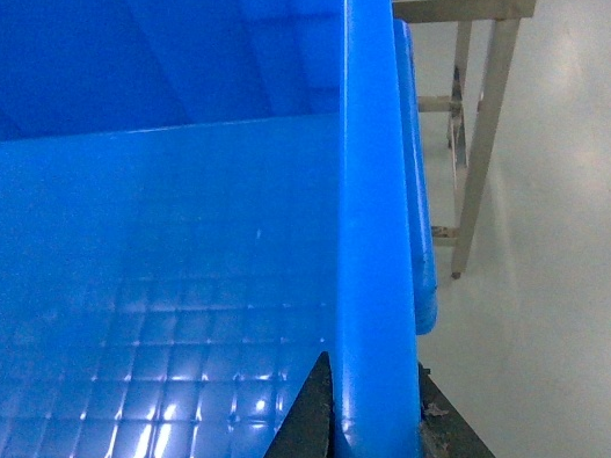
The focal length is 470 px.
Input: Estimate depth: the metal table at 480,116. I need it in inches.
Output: 35.2
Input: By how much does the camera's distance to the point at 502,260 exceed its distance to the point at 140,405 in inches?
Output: 39.8
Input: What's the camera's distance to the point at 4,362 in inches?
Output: 11.2
